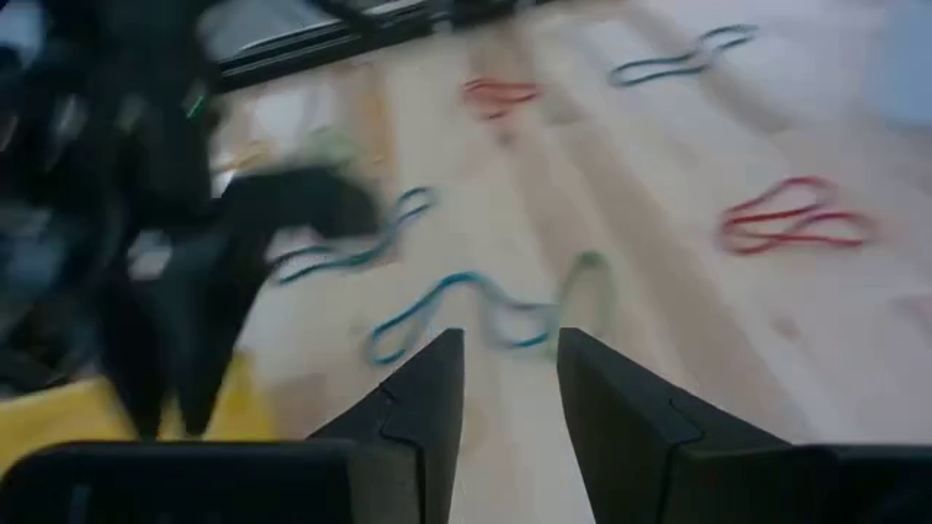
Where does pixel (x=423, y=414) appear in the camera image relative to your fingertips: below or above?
below

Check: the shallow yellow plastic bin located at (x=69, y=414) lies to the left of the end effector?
yes

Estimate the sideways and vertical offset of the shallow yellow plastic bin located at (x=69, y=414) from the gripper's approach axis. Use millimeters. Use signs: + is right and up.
-207, -94

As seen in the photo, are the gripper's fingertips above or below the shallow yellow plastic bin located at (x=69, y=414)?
above

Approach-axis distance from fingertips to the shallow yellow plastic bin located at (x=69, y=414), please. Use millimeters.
94

